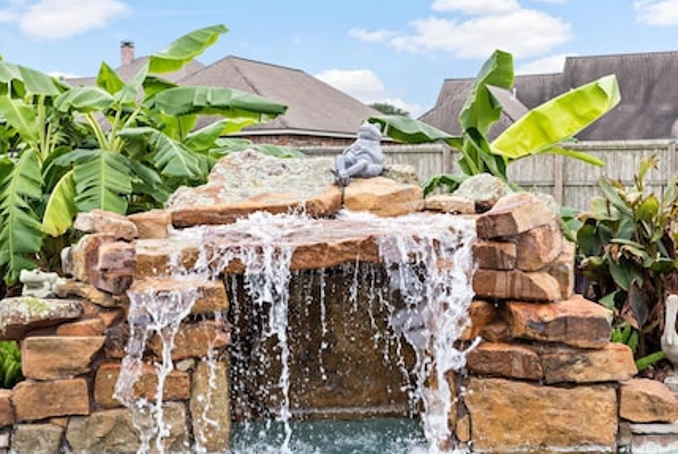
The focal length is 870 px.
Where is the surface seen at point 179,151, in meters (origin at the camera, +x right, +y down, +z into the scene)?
(-1.24, -0.59, 6.68)

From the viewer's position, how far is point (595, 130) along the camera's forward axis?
25939 millimetres

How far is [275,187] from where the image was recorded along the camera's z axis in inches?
243

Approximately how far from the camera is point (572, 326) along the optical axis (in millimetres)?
4942

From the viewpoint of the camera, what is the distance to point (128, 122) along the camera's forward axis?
285 inches

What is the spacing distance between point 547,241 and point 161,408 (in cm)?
244

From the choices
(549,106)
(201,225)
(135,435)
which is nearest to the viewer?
(135,435)

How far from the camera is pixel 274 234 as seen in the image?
16.6 ft

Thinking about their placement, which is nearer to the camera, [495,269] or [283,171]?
[495,269]

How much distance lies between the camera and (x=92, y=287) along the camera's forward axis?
4969 mm

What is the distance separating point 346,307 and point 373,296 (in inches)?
9.7

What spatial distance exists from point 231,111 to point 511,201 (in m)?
3.08

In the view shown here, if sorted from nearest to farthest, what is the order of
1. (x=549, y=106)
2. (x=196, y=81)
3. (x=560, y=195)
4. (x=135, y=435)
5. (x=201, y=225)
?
1. (x=135, y=435)
2. (x=201, y=225)
3. (x=549, y=106)
4. (x=560, y=195)
5. (x=196, y=81)

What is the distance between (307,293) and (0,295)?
2.54m

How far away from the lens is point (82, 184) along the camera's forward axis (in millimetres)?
6324

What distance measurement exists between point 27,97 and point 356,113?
16392 millimetres

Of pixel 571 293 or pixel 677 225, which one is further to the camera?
pixel 677 225

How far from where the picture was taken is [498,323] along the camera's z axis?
518 cm

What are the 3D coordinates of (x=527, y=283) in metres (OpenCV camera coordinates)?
(1.08, 0.33, 5.03)

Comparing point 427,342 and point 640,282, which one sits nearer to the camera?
point 427,342

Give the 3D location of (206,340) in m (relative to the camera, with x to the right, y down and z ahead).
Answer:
(-0.74, 0.63, 4.86)

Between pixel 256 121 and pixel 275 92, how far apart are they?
41.0 ft

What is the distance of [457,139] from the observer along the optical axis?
8.23 m
